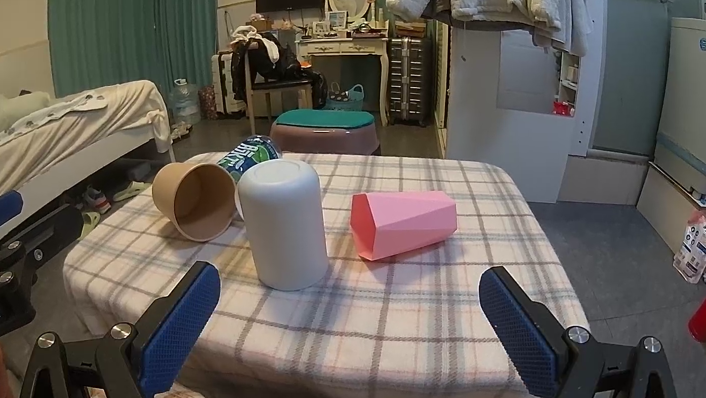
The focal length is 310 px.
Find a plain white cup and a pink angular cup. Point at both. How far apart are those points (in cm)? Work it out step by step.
Plain white cup: at (279, 192), depth: about 23.0 cm
Pink angular cup: at (389, 222), depth: about 27.0 cm
Difference in the image plane: about 9.2 cm
Depth difference = 27.0 - 23.0 = 4.0 cm
Straight-line distance = sqrt(difference in the image plane^2 + depth difference^2) = sqrt(9.2^2 + 4.0^2) = 10.0 cm
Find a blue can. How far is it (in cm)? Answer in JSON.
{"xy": [256, 149], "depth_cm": 41.2}
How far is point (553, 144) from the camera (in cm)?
121.2
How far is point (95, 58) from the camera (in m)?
2.21
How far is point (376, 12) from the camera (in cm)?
247.3
